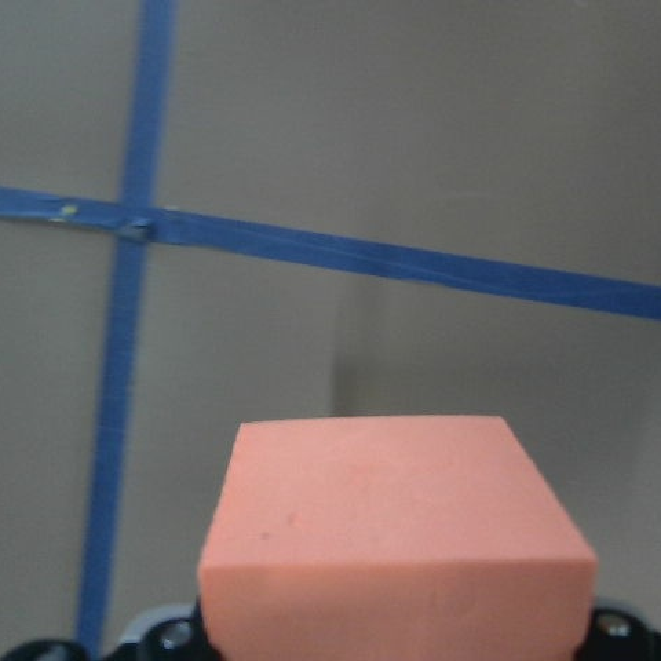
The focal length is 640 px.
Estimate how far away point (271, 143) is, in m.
0.187
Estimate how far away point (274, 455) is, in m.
0.138
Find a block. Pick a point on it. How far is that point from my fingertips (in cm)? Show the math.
Where the fingertips would meet: at (374, 563), depth ≈ 16.0 cm
Block: at (404, 537), depth ≈ 11.0 cm
Forward = object depth - fingertip depth = 11.0 - 16.0 = -5.0 cm
Right of the fingertips ≈ 0.1 cm
Down from the fingertips ≈ -2.3 cm
Total distance = √(forward² + right² + down²) = √((-5.0)² + 0.1² + (-2.3)²) = 5.5 cm
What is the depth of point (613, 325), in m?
0.189
